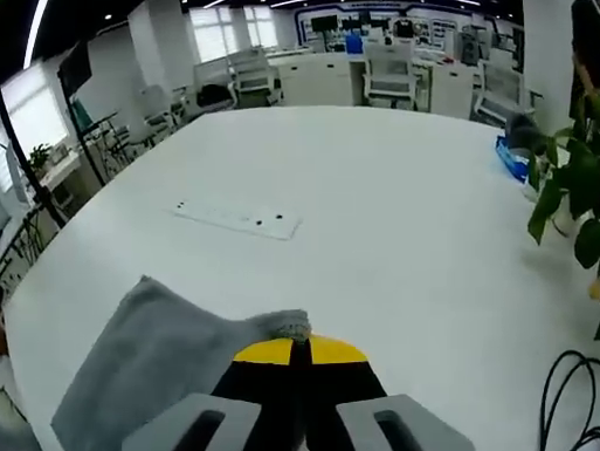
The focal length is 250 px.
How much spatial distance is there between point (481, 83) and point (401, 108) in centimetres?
94.3

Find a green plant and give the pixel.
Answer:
[597, 223]

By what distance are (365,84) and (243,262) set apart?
94.29 inches

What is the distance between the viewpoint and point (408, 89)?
190.9 cm

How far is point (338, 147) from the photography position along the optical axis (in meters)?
0.562

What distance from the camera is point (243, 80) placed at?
8.032 ft

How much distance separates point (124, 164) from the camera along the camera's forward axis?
2632 millimetres

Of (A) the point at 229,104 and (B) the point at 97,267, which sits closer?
(B) the point at 97,267

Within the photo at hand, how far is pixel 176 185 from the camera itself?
55.0 centimetres

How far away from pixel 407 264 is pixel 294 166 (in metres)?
0.319

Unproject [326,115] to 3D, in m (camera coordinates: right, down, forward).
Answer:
(0.089, -0.357, 0.741)

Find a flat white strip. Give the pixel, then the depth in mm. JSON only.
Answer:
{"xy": [234, 219], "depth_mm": 418}

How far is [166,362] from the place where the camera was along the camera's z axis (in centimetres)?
23.9

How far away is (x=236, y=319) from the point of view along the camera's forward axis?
0.280m

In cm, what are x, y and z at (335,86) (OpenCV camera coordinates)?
(36.3, -140.6, 218.9)

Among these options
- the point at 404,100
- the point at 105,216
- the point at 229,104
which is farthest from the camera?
the point at 229,104

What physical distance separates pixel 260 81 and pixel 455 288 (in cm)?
282.0

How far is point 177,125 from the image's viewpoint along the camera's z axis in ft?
10.017

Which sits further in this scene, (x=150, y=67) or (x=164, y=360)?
(x=150, y=67)
